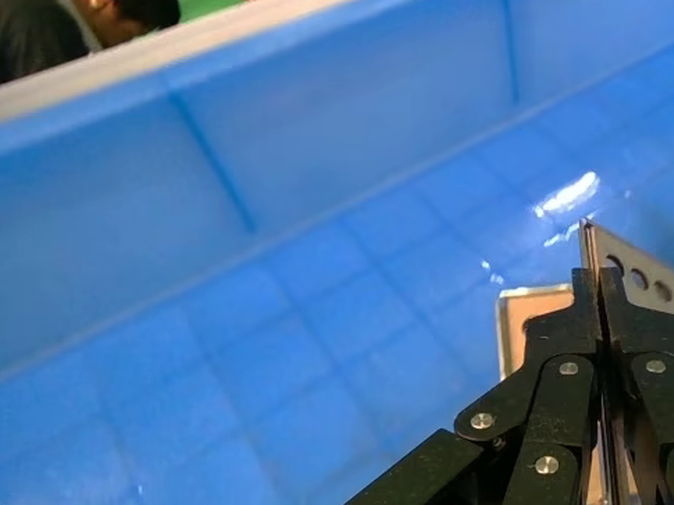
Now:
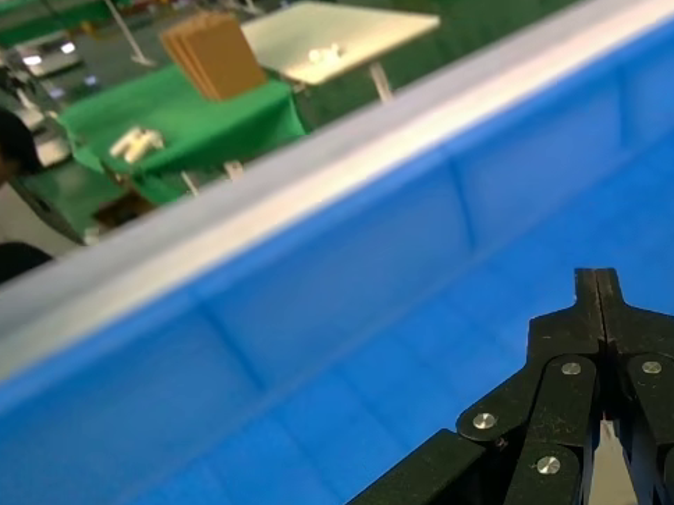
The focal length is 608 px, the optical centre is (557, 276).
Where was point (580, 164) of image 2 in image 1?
[648, 23]
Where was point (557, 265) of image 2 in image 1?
[616, 136]
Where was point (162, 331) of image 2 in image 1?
[122, 125]
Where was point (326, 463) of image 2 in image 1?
[317, 322]
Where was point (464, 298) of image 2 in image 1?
[498, 160]
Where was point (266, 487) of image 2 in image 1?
[244, 340]
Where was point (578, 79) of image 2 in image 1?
out of view
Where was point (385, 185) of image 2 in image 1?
out of view
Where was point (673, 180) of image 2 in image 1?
out of view
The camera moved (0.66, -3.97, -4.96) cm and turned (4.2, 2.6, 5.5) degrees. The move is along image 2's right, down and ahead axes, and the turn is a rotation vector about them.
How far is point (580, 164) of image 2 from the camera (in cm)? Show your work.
In image 1: (648, 23)
Lens distortion: small
Without the rotation = (648, 23) rotated by (-4.2, -2.6, -5.5) degrees = (596, 69)
Disparity in y = 69 - 164 = -95 px
Pixels from centre = 69 - 276 = -207 px
Depth = (focal length × move down - pixels from centre × move ahead) / disparity = (608 × (-3.97) - (-207) × (-4.96)) / (-95) = (-2413.76 - 1026.72) / (-95) = -3440.48 / (-95) = 36.2 cm
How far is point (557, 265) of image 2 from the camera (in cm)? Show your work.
In image 1: (616, 136)
Lens distortion: small
Without the rotation = (616, 136) rotated by (-4.2, -2.6, -5.5) degrees = (576, 179)
Disparity in y = 179 - 265 = -86 px
Pixels from centre = 179 - 276 = -97 px
Depth = (focal length × move down - pixels from centre × move ahead) / disparity = (608 × (-3.97) - (-97) × (-4.96)) / (-86) = (-2413.76 - 481.12) / (-86) = -2894.88 / (-86) = 33.7 cm
